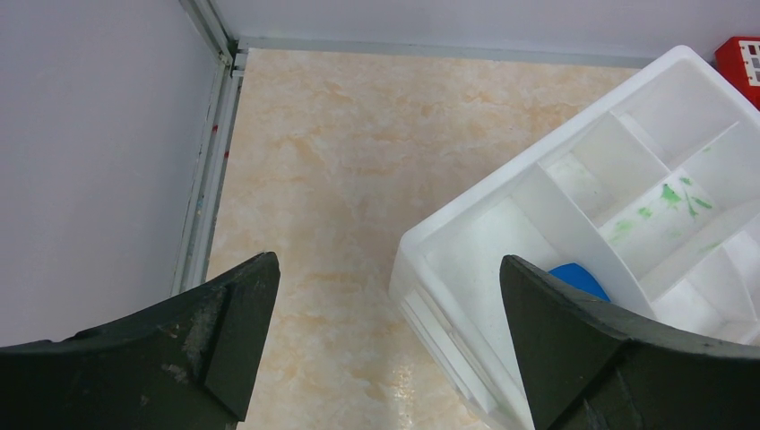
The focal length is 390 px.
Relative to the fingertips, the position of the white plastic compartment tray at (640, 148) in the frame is higher.
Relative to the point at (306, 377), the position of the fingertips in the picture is higher.
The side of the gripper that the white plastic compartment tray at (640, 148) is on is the right.
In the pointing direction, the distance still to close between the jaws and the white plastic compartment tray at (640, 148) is 11 centimeters.
